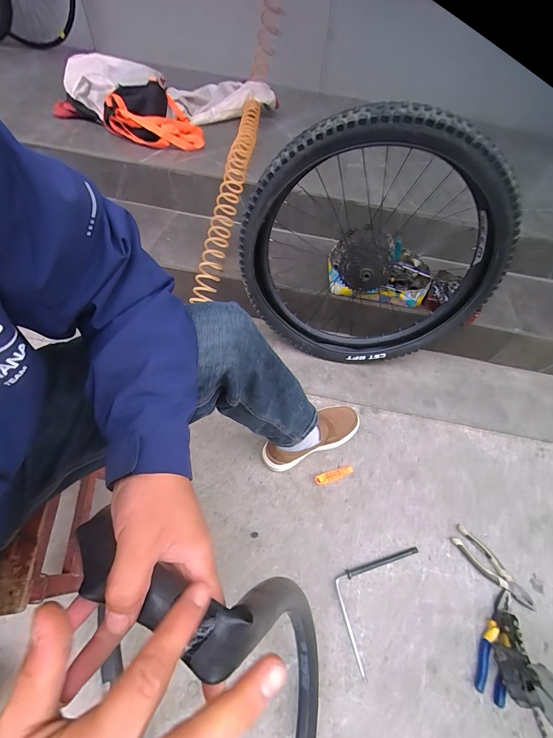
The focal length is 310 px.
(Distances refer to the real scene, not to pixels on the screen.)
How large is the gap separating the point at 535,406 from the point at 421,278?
511 mm

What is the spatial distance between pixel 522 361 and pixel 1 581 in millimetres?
1319

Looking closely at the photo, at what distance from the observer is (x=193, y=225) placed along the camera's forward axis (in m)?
1.09

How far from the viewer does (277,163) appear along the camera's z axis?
631 mm

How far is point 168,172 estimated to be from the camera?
1.07 metres

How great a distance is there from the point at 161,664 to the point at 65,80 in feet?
5.55

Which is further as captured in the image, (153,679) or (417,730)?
(417,730)

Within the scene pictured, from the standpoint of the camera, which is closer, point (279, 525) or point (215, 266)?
point (279, 525)

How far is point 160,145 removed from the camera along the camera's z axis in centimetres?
106.8

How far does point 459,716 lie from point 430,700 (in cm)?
5.4

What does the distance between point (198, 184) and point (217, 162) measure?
9.7cm

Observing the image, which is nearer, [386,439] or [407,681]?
[407,681]

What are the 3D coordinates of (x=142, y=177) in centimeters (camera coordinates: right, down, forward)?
(-47.8, -68.0, 109.3)

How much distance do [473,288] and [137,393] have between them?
827 millimetres

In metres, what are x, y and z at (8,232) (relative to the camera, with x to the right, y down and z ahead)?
(-0.173, -0.088, 0.199)

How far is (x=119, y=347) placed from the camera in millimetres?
284

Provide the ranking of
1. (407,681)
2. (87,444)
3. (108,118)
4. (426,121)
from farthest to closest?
(108,118), (407,681), (426,121), (87,444)

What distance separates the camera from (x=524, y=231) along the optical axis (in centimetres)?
90.6

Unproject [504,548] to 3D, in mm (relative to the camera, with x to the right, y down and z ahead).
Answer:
(523, 412, 707)

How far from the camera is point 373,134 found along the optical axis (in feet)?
1.80

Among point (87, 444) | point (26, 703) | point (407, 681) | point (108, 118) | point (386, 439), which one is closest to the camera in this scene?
point (26, 703)

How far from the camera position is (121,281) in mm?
304

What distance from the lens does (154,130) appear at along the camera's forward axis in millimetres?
1063
